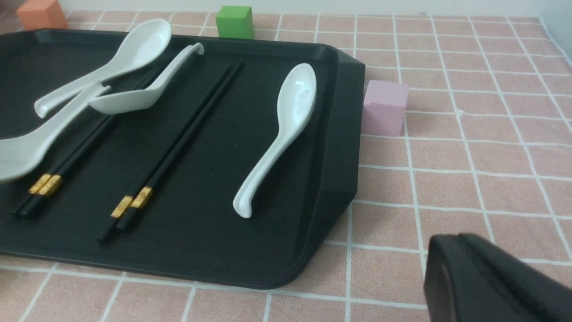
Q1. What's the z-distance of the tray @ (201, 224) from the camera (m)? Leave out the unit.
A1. 0.303

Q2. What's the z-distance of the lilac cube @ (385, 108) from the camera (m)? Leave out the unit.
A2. 0.360

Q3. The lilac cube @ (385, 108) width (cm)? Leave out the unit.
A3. 3.7

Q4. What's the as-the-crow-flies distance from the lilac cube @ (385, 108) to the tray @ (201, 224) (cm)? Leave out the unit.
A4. 18.8

